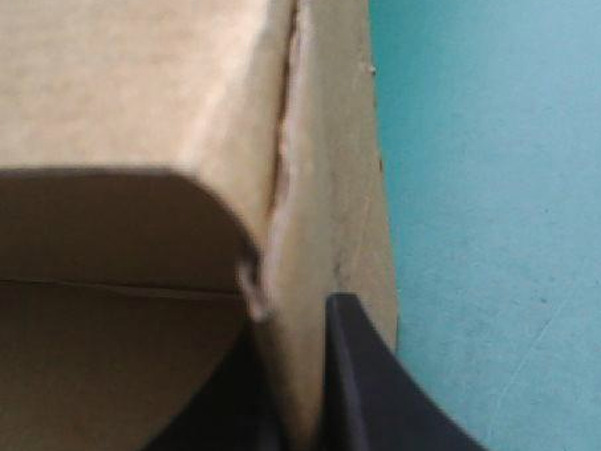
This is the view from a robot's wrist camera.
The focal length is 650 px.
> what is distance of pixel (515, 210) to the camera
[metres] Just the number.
0.279
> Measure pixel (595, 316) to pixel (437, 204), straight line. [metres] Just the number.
0.076
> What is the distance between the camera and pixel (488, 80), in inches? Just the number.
12.5
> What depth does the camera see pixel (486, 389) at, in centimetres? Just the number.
24.5
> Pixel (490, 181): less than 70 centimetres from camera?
Yes.
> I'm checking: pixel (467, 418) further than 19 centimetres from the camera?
Yes.
